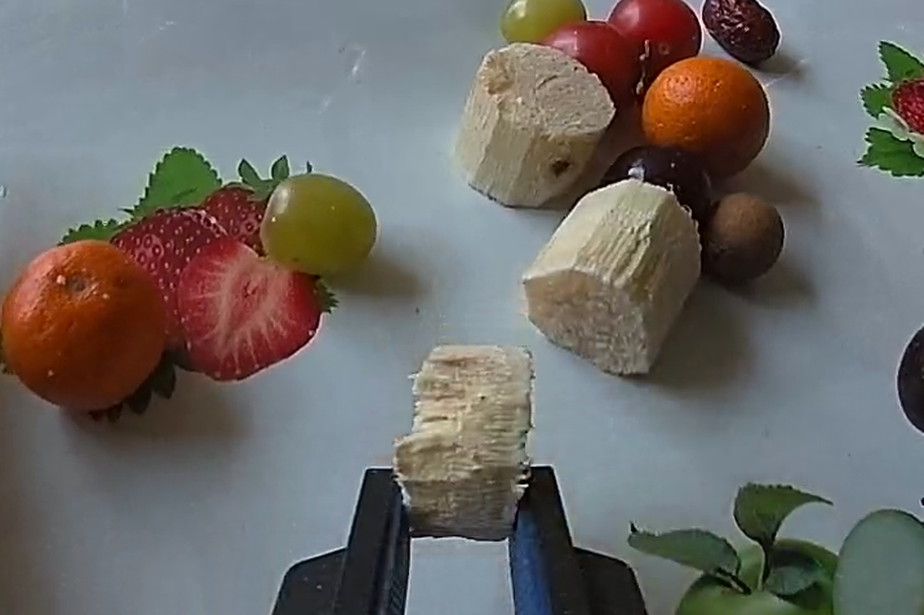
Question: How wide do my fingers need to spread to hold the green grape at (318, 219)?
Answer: It's about 2.6 centimetres across.

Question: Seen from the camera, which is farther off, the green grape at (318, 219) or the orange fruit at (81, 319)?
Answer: The green grape, it's more distant.

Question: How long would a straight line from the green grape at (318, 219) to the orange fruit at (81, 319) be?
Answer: It's about 5.8 centimetres.

